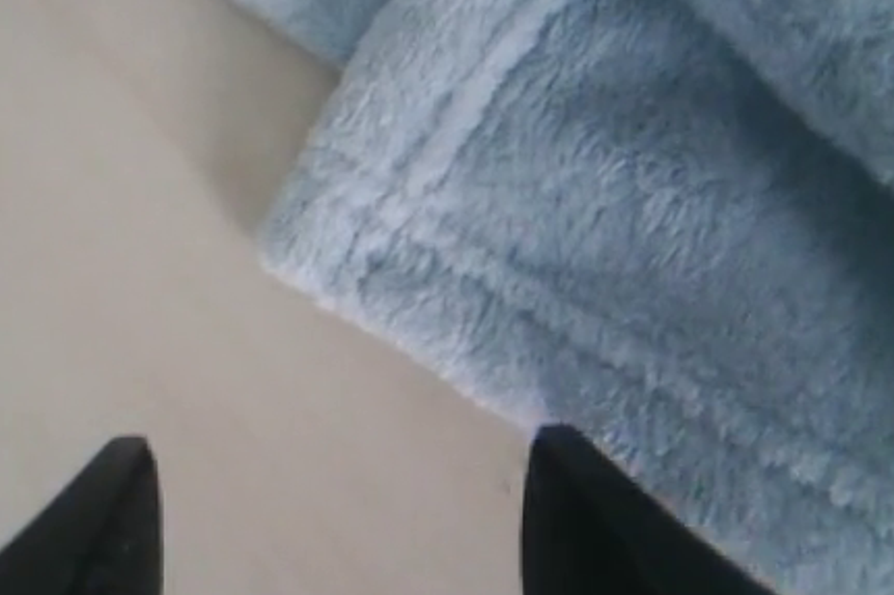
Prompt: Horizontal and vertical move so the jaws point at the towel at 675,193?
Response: right 5.0 cm and up 2.5 cm

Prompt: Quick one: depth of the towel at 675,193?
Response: approximately 15.0 cm

